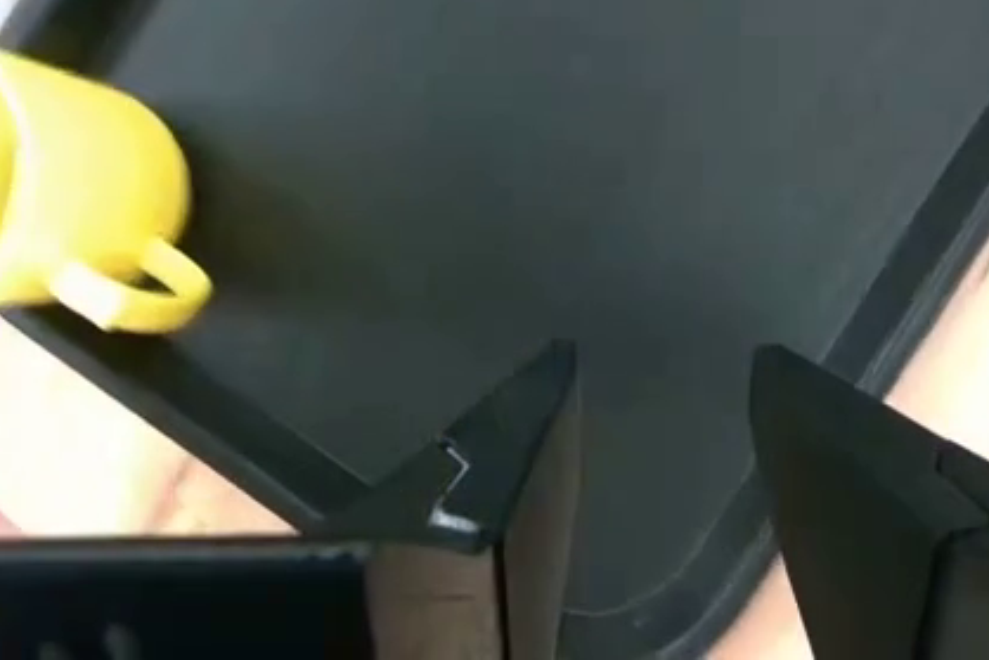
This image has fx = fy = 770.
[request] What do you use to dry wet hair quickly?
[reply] A hair dryer.
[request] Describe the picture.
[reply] A dark gripper is held over a black tray, with a yellow mug at the tray's left side.
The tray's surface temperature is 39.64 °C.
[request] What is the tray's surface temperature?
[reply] The tray's surface temperature is 39.64 °C.
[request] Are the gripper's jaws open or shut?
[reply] The gripper's jaws are open.
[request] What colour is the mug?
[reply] Bright yellow.
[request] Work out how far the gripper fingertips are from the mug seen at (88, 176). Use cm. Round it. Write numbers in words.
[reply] Twenty-three centimetres.
